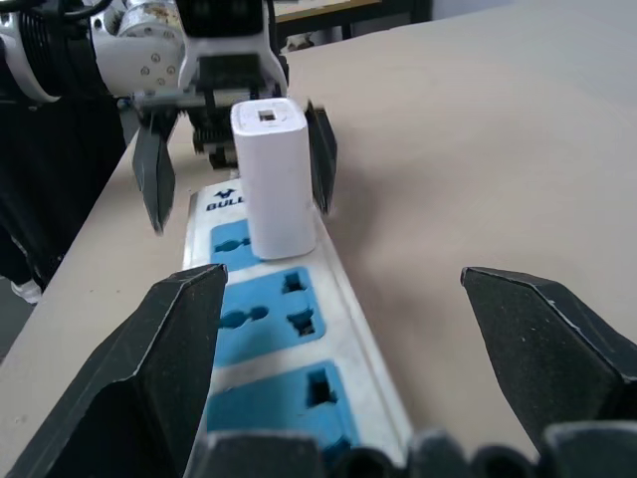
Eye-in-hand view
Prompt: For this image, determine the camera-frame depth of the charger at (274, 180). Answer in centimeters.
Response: around 13.3 centimeters

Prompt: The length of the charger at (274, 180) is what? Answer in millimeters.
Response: around 60 millimeters

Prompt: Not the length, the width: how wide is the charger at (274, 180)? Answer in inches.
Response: around 1.0 inches

